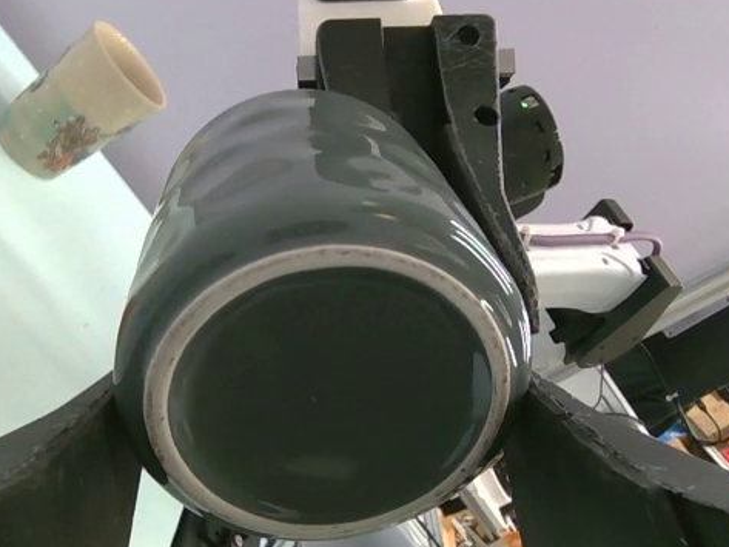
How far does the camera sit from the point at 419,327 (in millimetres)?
110

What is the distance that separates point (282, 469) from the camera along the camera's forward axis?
0.116 metres

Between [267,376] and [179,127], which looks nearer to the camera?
[267,376]

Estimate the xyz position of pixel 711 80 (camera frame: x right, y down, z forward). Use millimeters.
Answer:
(442, -245, 797)

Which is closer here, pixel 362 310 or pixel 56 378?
pixel 362 310

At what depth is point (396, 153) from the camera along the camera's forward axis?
5.30 inches

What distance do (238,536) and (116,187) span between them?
1.433 feet

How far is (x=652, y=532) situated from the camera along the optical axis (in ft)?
0.230

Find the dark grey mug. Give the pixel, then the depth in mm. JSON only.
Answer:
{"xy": [316, 208], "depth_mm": 105}

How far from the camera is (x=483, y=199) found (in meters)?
0.181

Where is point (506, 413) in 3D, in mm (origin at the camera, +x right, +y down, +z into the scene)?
(28, 28, 119)

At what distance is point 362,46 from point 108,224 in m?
0.532

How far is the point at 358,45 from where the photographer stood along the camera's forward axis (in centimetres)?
20.1

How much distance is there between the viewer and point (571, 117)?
0.803 m

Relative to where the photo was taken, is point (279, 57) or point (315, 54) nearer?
point (315, 54)

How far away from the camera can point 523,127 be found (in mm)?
292

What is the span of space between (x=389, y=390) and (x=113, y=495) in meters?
0.058

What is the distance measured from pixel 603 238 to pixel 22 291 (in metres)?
0.482
